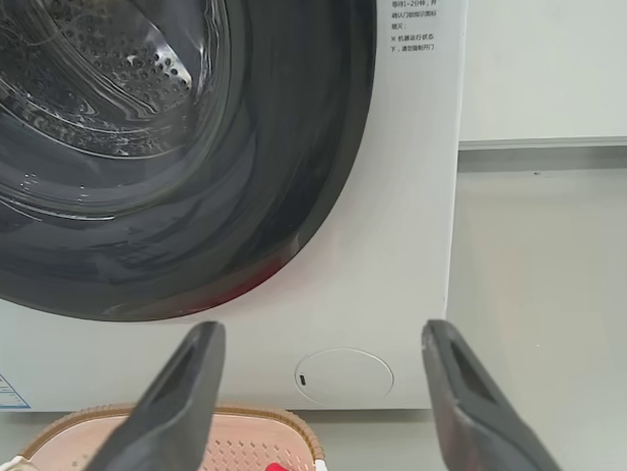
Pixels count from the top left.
depth check: the surface at (587, 64) vs the surface at (261, 467), which is farther
Answer: the surface at (587, 64)
Tell me if the surface at (70, 337) is nearer to the camera than 100cm.
Answer: yes
Please determine whether the surface at (498, 58) is closer to the camera than the surface at (90, 23).
Answer: no
Less than 78cm between the lens and the surface at (158, 124)?
Answer: yes
Could you work out the distance between the surface at (70, 337) and the surface at (498, 58)? Roughly is fine.
Answer: 85cm
the camera and the surface at (568, 265) more than 36cm apart?
Answer: yes
